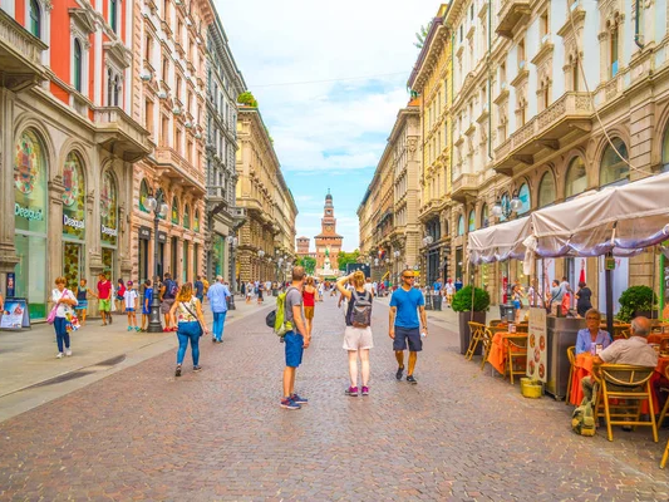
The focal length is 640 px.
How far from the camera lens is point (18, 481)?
17.1 feet

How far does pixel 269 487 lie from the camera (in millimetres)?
5081

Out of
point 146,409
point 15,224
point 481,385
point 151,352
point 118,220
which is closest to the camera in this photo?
point 146,409

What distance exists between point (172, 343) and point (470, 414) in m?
10.3

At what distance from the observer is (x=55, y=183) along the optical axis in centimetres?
2092

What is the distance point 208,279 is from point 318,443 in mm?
44160

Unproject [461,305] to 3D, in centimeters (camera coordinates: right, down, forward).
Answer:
(283, 122, 1431)

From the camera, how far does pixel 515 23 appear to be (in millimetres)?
29591

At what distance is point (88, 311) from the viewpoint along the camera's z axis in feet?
78.9

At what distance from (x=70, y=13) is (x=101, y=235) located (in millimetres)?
8253

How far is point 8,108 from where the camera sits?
17.8 meters

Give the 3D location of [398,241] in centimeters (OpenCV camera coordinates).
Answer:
(709, -104, 7100)

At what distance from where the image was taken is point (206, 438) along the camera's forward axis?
261 inches

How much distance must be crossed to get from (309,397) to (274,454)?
2.90 metres

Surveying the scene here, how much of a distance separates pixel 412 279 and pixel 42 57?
605 inches

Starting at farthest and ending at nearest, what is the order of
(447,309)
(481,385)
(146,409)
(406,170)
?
(406,170)
(447,309)
(481,385)
(146,409)

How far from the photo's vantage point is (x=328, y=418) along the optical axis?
7.62 meters

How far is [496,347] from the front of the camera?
11056 millimetres

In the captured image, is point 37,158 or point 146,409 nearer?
point 146,409

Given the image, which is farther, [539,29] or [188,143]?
[188,143]

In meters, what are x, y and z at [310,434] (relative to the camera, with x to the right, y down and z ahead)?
(-0.26, 1.96, 6.83)

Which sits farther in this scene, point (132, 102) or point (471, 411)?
point (132, 102)

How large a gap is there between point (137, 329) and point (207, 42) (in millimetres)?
30987
